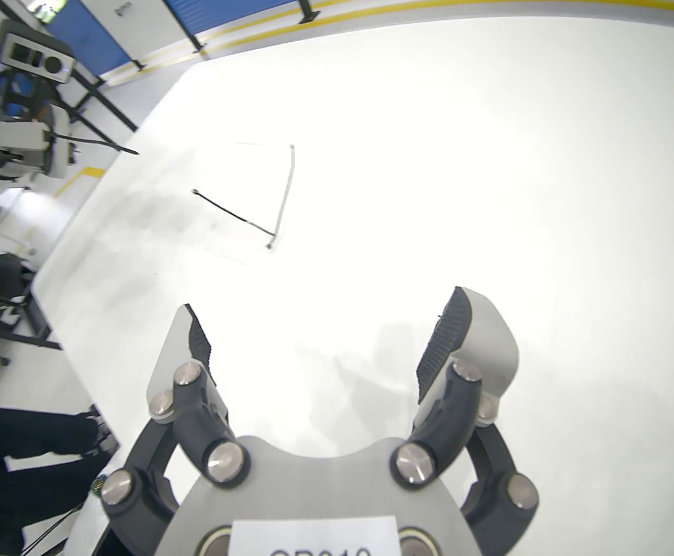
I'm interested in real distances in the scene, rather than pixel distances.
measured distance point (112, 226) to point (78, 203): 1507mm.
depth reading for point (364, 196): 255mm.
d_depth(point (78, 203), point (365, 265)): 1139mm.
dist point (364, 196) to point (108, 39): 2481mm.
